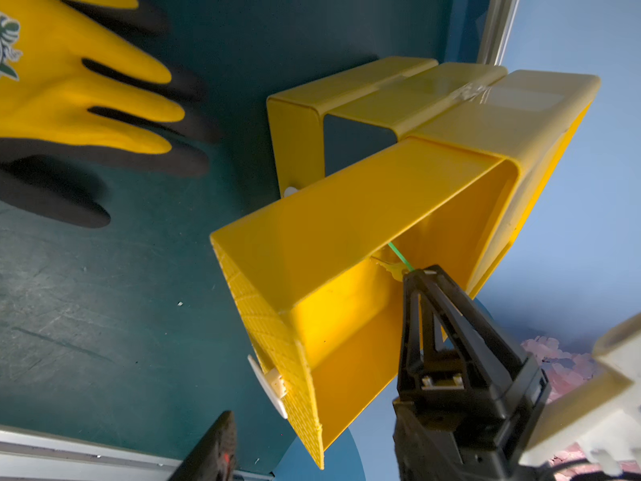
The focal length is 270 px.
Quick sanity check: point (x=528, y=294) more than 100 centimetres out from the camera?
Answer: No.
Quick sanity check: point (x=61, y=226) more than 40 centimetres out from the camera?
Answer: No.
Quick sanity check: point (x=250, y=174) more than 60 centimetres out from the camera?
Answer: No.
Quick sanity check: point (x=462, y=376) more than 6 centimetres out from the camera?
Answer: Yes.
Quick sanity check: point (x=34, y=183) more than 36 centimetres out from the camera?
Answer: No.
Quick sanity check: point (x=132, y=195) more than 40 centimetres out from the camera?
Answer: No.
